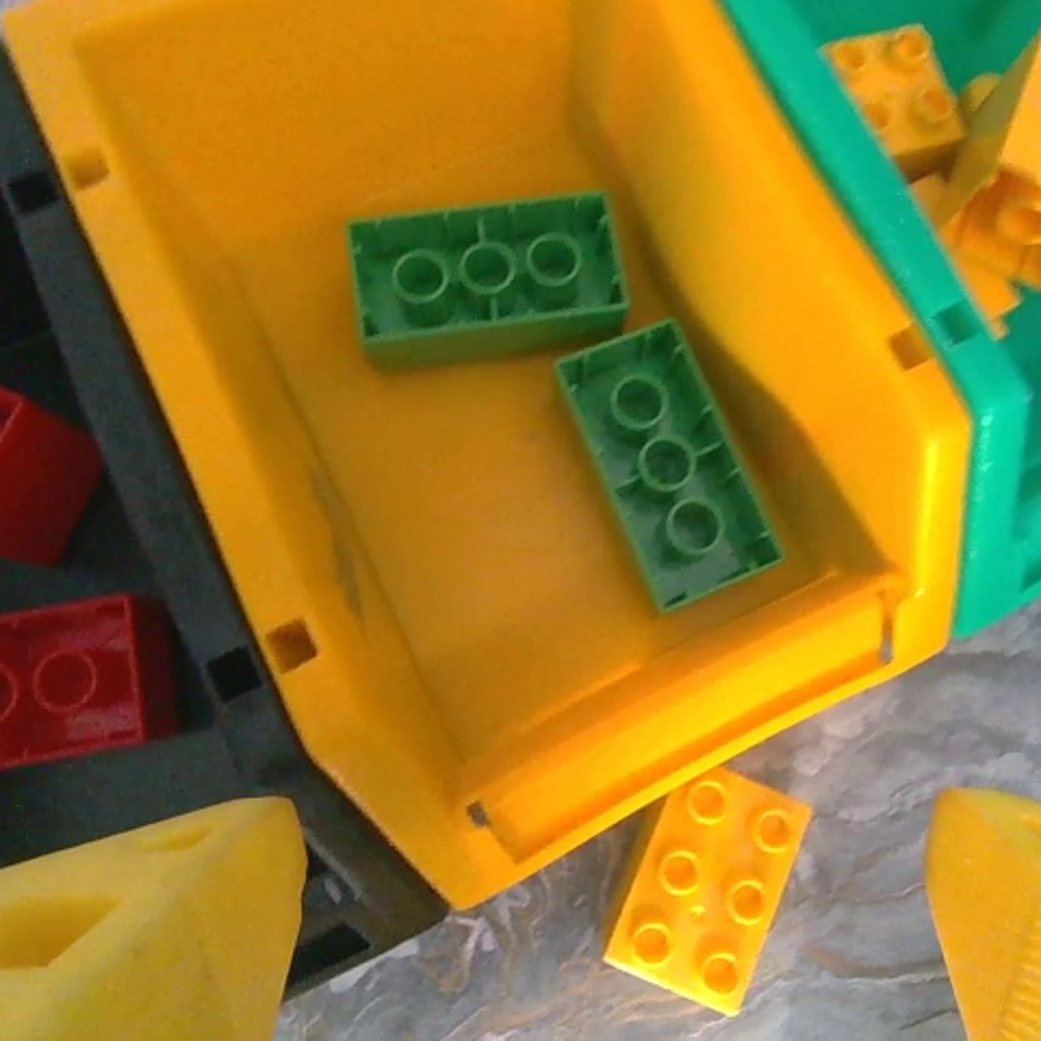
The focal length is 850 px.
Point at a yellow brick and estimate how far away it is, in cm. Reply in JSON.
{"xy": [714, 890], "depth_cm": 18.6}
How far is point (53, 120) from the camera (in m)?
0.14
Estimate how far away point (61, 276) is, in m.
0.14
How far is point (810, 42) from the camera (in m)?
0.16
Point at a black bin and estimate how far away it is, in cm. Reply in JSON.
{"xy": [27, 324], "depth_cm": 20.8}
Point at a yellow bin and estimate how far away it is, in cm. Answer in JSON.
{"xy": [434, 651], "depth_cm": 20.5}
